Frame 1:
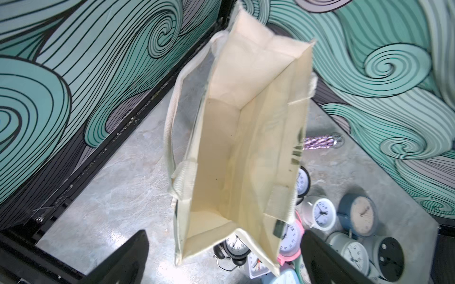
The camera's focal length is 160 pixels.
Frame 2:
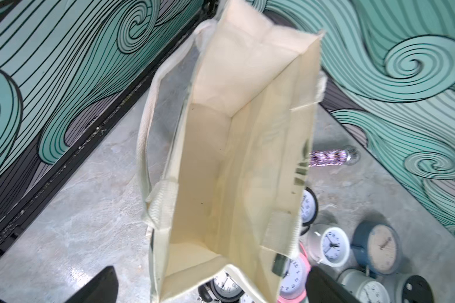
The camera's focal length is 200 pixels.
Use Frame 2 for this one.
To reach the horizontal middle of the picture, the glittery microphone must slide left.
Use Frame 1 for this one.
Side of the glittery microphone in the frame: right.
